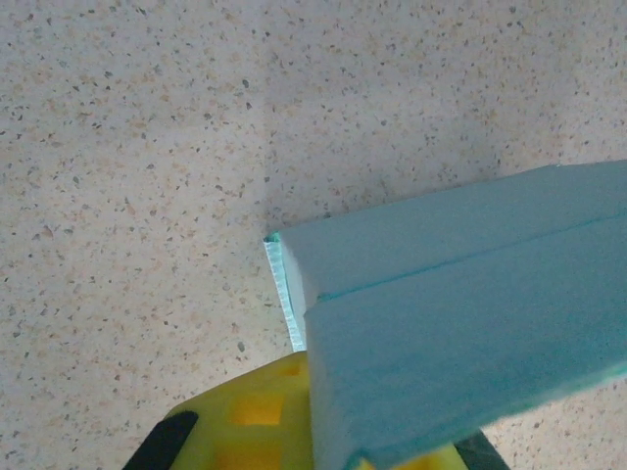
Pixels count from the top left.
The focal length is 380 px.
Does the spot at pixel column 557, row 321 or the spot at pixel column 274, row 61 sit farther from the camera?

The spot at pixel column 274, row 61.

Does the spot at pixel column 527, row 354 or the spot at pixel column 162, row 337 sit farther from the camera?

The spot at pixel column 162, row 337.

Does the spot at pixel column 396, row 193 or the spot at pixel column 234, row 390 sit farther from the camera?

The spot at pixel column 396, row 193.

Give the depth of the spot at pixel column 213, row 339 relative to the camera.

20.4 centimeters.

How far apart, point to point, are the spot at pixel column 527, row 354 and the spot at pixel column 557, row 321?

1.3 centimeters.

